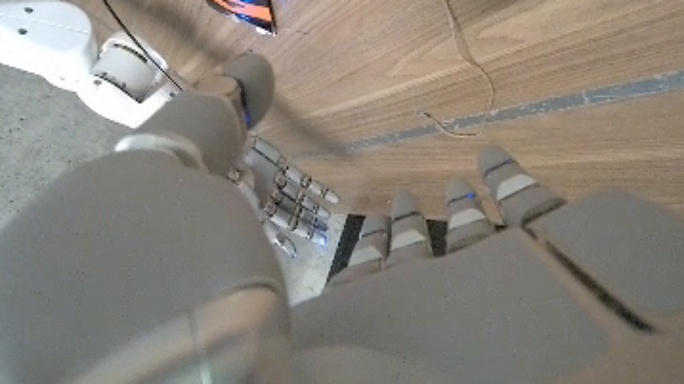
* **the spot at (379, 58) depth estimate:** 17.9 in
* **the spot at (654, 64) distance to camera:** 12.5 in
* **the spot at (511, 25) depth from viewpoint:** 13.4 in
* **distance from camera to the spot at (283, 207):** 24.7 in
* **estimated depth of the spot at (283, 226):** 24.6 in
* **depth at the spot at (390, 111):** 21.6 in
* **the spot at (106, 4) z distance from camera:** 24.0 in
